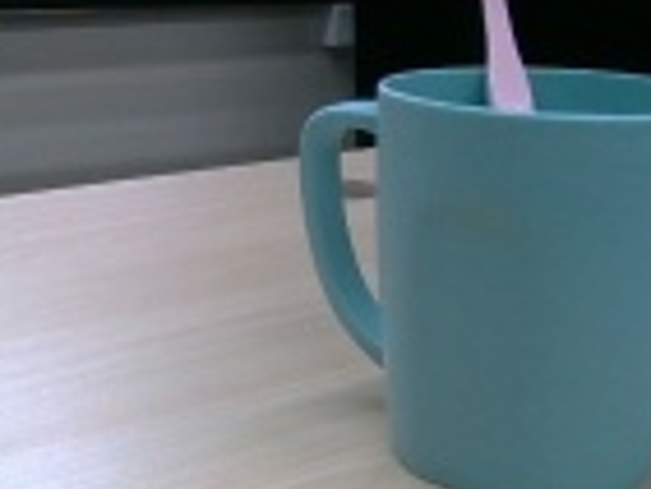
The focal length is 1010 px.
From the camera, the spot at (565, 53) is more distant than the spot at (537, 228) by 139.6 centimetres.
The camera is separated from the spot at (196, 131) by 177.6 centimetres.
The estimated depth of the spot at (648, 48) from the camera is 148.8 centimetres.
